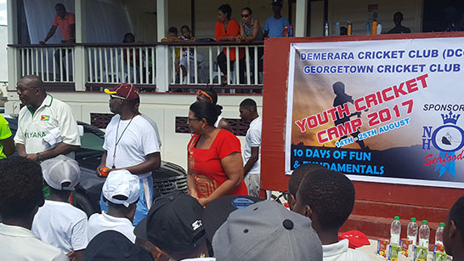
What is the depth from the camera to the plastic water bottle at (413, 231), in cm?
423.0
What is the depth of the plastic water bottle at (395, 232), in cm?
414.5
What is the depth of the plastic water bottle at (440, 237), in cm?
389.4
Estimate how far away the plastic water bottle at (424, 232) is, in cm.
409.0
